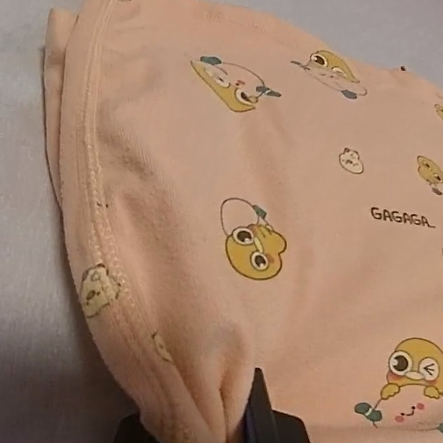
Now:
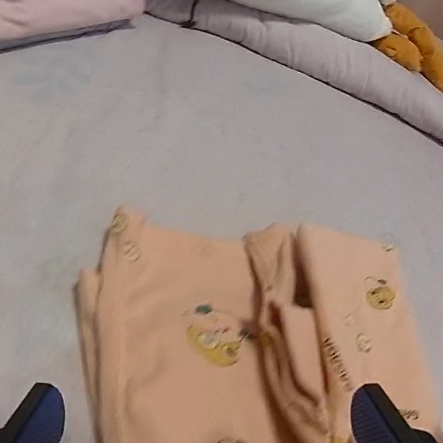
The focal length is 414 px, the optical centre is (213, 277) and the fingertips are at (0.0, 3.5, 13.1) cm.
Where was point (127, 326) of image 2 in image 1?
[106, 53]
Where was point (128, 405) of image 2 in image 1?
[102, 125]
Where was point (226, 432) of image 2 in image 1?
[239, 190]
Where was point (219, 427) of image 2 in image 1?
[232, 186]
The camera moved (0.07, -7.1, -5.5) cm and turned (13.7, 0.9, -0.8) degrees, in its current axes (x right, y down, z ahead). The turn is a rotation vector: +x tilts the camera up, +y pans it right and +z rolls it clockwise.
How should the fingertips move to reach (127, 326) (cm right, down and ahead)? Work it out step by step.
Match in image 1: (106, 53)
Lens distortion: too large to triangulate
Depth ≈ 21.4 cm
Right of the camera ≈ -4.6 cm
Down from the camera ≈ 2.6 cm
Offset = (right, down, depth) − fingertips = (-4.6, 2.6, 21.4) − (0.0, 3.5, 13.1) = (-4.6, -0.9, 8.3) cm
If I closed now, would that point be between the fingertips? no
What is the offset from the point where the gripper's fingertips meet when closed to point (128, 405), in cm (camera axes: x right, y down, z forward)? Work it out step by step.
Match in image 1: (102, 125)
Lens distortion: too large to triangulate
Depth ≈ 18.8 cm
Right of the camera ≈ -4.1 cm
Down from the camera ≈ 6.1 cm
Offset = (right, down, depth) − fingertips = (-4.1, 6.1, 18.8) − (0.0, 3.5, 13.1) = (-4.1, 2.6, 5.7) cm
If I closed now, would that point be between the fingertips? no
